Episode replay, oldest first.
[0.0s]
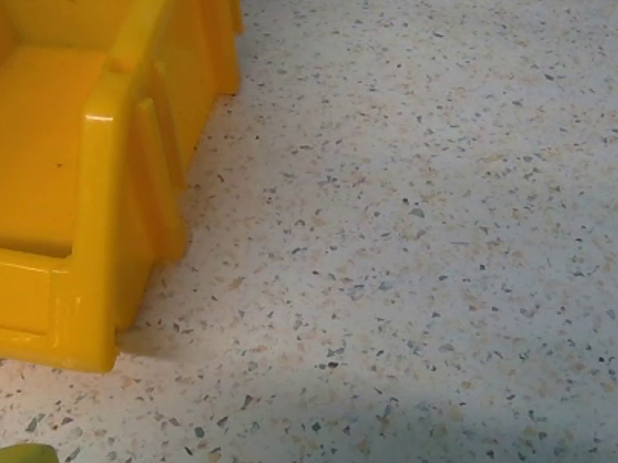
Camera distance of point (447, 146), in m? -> 0.244
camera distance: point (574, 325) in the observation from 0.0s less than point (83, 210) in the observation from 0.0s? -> No
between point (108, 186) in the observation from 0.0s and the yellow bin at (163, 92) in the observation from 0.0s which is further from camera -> yellow bin at (163, 92) in the observation from 0.0s
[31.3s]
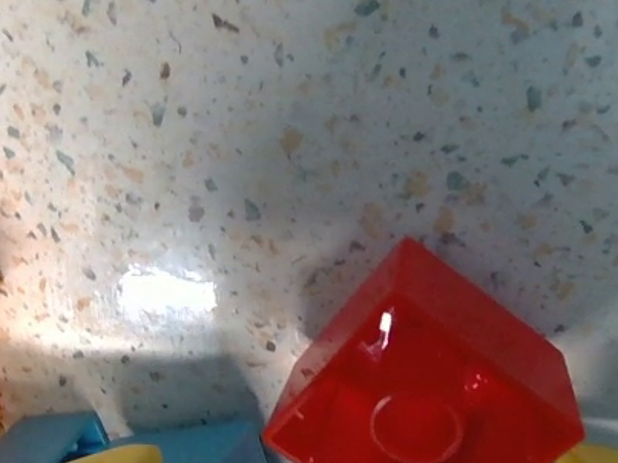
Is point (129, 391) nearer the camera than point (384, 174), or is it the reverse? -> point (384, 174)
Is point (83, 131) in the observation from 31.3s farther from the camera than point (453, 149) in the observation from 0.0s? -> No
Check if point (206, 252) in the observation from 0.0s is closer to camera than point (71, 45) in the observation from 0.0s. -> Yes
